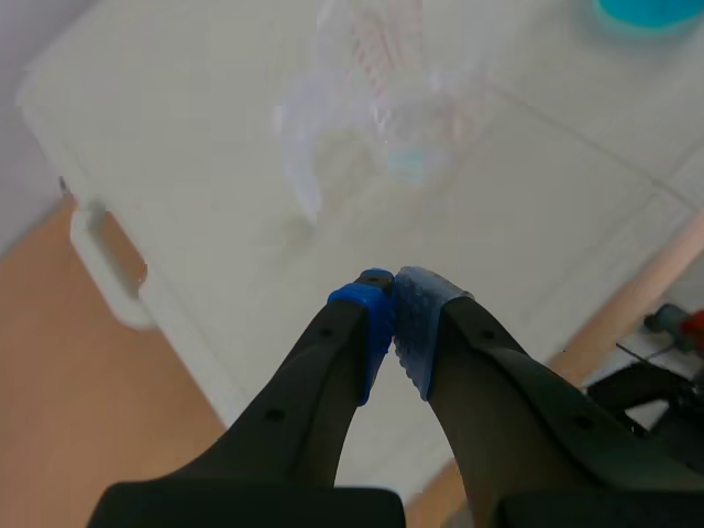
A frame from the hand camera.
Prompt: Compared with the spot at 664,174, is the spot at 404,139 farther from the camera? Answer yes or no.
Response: yes

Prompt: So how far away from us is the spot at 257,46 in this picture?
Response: about 37cm

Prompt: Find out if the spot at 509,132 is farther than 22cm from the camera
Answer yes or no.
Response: yes

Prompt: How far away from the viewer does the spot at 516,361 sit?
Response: about 8cm

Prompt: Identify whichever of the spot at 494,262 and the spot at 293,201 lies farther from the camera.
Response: the spot at 293,201

